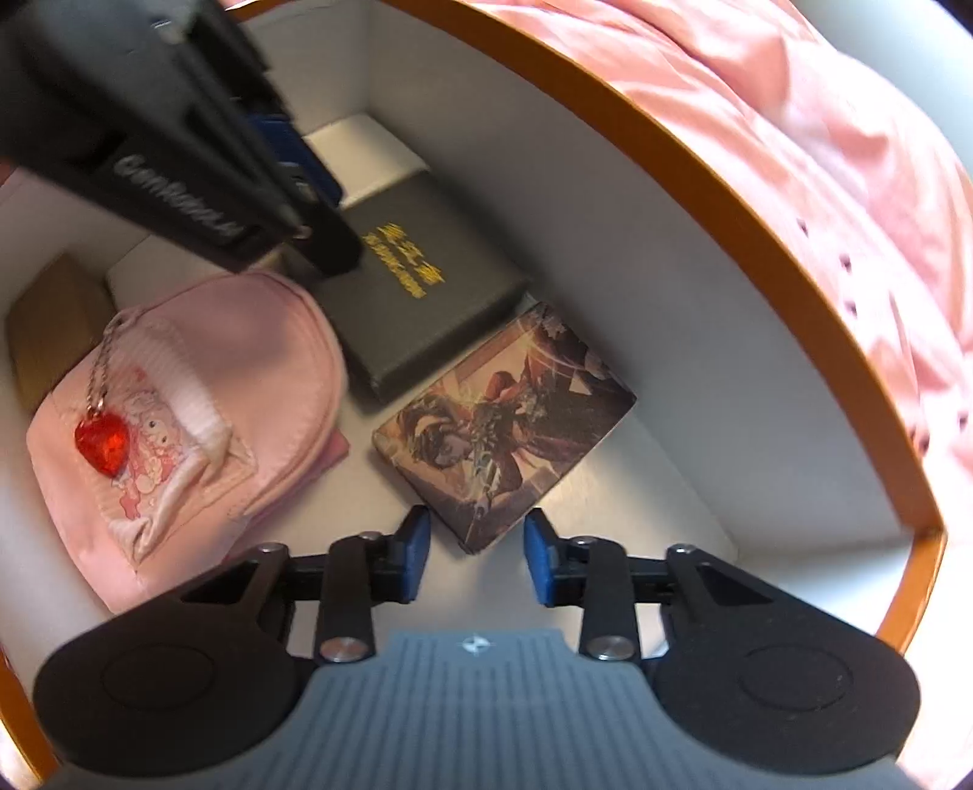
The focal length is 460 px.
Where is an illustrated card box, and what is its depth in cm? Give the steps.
Position in the image: (505, 426)
Edges: (454, 366), (557, 483)
Size in the image = √((557 − 454)² + (483 − 366)²) = 156 px
Physical size ≈ 5.1 cm
Depth = focal length × physical size / size in the image = 460 × 5.1 / 156 = 15.0 cm
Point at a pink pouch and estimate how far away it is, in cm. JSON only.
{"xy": [201, 414], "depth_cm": 11.8}
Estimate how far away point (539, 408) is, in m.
0.148
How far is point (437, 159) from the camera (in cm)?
18.9
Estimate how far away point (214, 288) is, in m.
0.133
